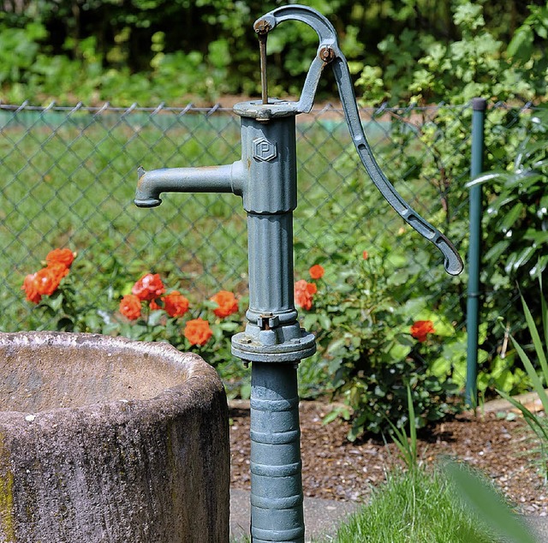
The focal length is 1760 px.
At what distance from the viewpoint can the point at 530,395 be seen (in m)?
6.33

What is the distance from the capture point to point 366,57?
56.0ft

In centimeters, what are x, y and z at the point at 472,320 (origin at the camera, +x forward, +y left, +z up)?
(630, -71, -18)

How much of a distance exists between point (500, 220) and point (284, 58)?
36.7 feet

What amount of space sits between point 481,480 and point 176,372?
228 centimetres

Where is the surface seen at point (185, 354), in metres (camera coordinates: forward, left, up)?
(3.48, 0.18, -0.16)

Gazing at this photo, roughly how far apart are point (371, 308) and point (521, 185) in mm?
661

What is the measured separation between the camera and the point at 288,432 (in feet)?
10.6

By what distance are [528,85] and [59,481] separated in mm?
4245

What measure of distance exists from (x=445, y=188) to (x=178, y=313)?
4.38ft

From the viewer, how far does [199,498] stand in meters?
3.00

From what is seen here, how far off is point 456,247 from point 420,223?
3440 millimetres

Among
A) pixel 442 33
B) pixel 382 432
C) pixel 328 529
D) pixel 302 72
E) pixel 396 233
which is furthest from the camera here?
pixel 302 72

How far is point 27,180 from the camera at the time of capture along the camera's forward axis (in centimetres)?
1120

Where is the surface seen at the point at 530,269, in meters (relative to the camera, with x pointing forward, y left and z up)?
(6.27, -0.91, 0.01)

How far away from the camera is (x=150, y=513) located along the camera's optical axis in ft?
9.29

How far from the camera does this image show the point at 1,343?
368 cm

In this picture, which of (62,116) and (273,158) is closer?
(273,158)

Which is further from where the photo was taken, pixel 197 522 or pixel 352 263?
pixel 352 263

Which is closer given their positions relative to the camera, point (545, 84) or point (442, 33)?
point (545, 84)

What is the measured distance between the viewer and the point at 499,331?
21.3ft

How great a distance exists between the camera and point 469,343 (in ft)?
20.7

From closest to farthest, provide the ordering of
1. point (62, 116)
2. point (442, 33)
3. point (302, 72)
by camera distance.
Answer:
point (442, 33)
point (62, 116)
point (302, 72)
